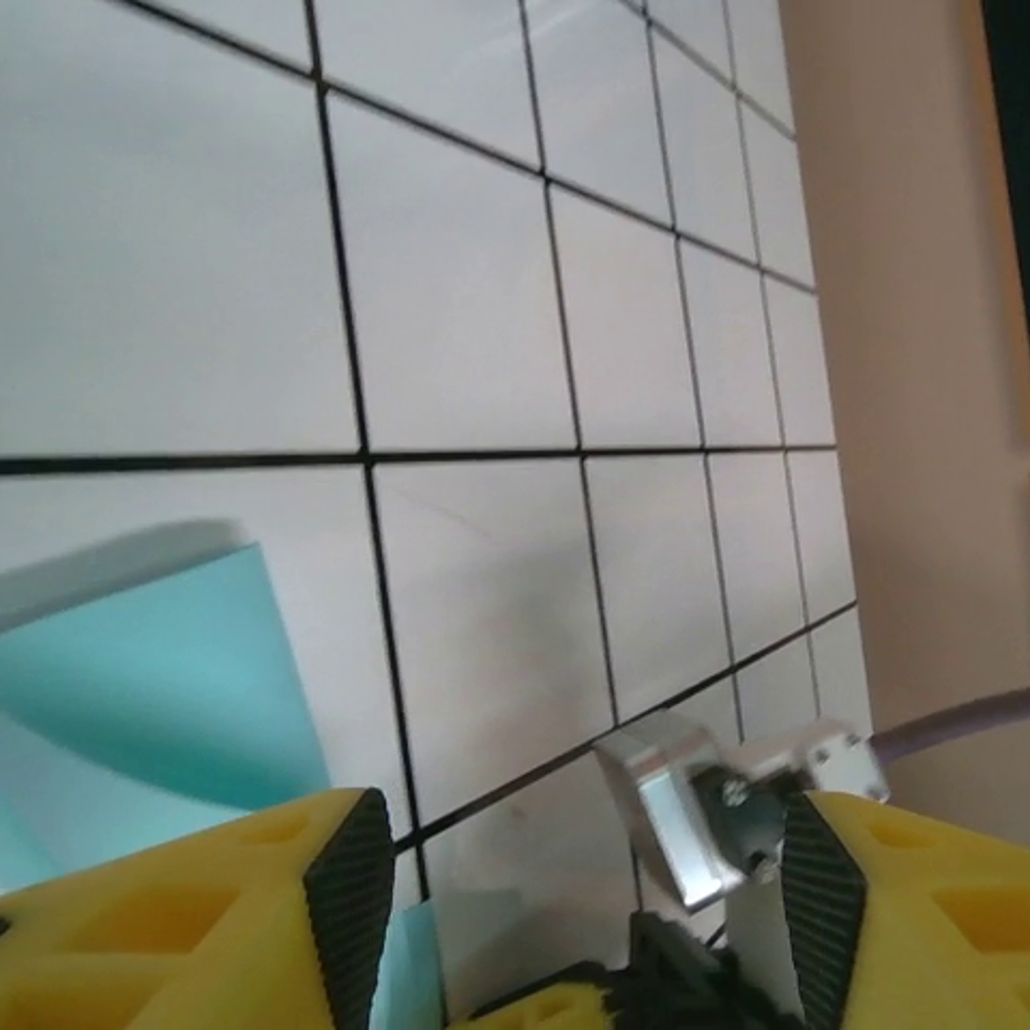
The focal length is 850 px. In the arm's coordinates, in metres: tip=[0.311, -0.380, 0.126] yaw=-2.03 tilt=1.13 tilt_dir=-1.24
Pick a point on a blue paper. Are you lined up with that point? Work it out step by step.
Blue paper: pixel (138, 717)
Spot straight below the gripper: (72, 784)
Gap right in the image ≈ 0.011 m
Gap up in the image ≈ 0.012 m
Image right, in the arm's axes = (cos(yaw), sin(yaw)) = (cos(-2.03), sin(-2.03)) = (-0.443, -0.896)
Image up, in the arm's axes = (-sin(yaw), cos(yaw)) = (0.896, -0.443)
Move = gap right × image right + gap up × image up = 0.011 × (-0.443, -0.896) + 0.012 × (0.896, -0.443) = (0.006, -0.015) m
Target = tip + move = (0.311, -0.380) + (0.006, -0.015) = (0.317, -0.395) m
Length of the move = √(0.006² + (-0.015)²) = 0.016 m
Lined up (within 0.02 m)? 0.016 < 0.02, so yes
